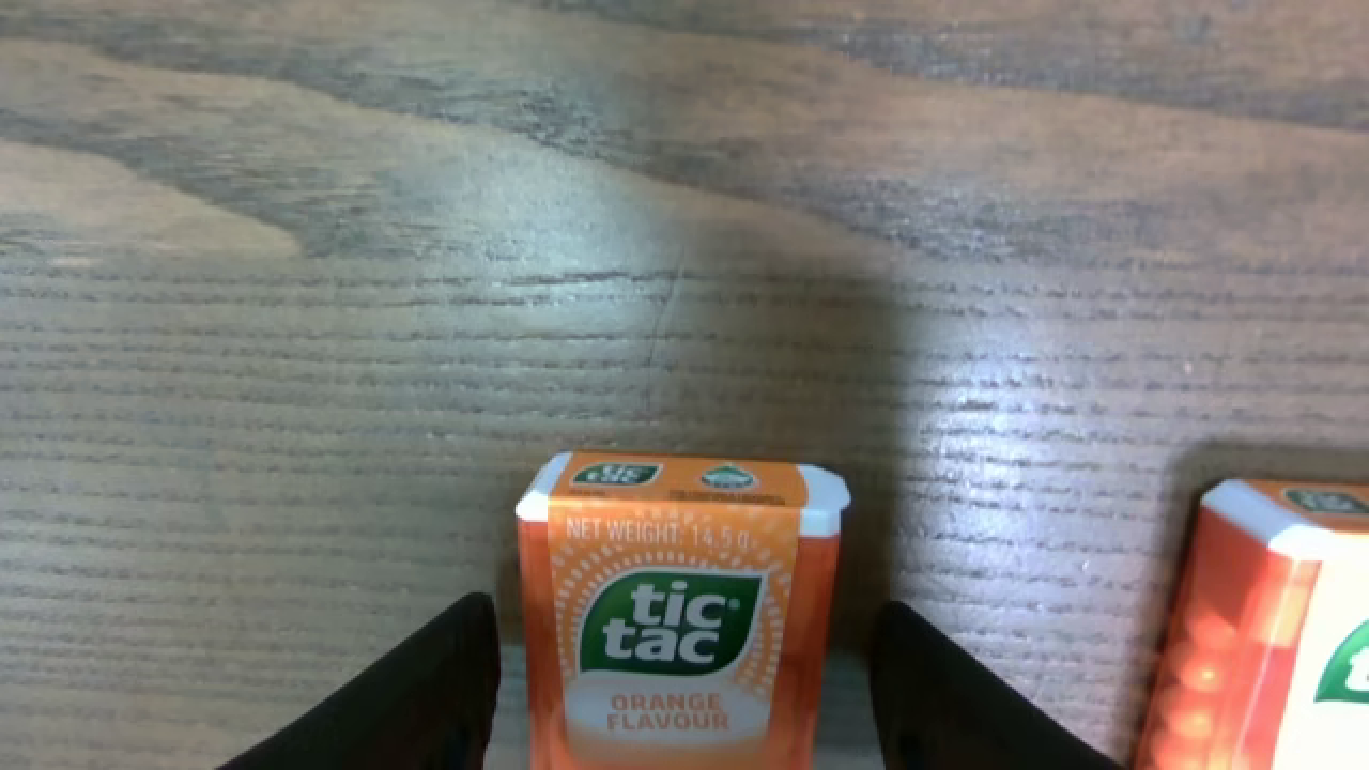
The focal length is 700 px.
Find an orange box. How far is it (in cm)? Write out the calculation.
Position in the image: (677, 546)
Edges: (525, 610), (828, 610)
Span in the image = 828 - 525 = 303 px
Real span ≈ 3.7 cm
Depth = focal length × real span / span in the image = 700 × 3.7 / 303 = 8.5 cm
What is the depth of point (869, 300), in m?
0.09
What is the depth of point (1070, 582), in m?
0.09
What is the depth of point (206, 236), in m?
0.09
